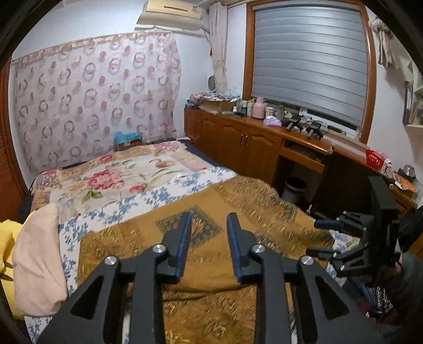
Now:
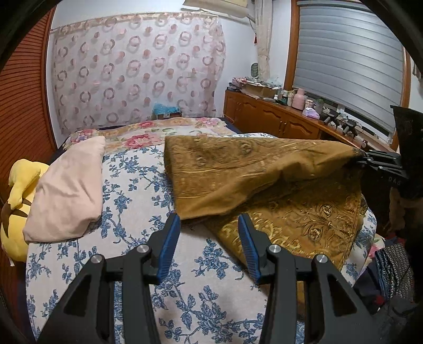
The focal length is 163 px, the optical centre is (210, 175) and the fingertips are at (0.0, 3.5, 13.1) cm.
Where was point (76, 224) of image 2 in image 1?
[52, 306]
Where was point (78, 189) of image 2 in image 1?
[43, 269]
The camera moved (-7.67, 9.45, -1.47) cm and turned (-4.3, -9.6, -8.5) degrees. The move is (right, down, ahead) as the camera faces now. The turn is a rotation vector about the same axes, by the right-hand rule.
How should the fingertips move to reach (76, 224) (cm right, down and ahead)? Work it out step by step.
Match in image 1: (52, 306)
Lens distortion: too large to triangulate
Depth by eye ~ 16.9 cm
Right of the camera ~ -19.3 cm
Down from the camera ~ 7.1 cm
From the fingertips = (right, down, depth) - fingertips = (-19.3, 7.1, 16.9) - (0.0, 3.5, 13.1) = (-19.3, 3.6, 3.8) cm
If I closed now, would that point be between the fingertips? no
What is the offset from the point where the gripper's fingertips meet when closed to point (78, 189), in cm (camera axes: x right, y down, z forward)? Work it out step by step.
Match in image 1: (43, 269)
Lens distortion: too large to triangulate
Depth by eye ~ 21.6 cm
Right of the camera ~ -23.1 cm
Down from the camera ~ 2.3 cm
From the fingertips = (right, down, depth) - fingertips = (-23.1, 2.3, 21.6) - (0.0, 3.5, 13.1) = (-23.1, -1.2, 8.5) cm
If I closed now, would that point be between the fingertips? no
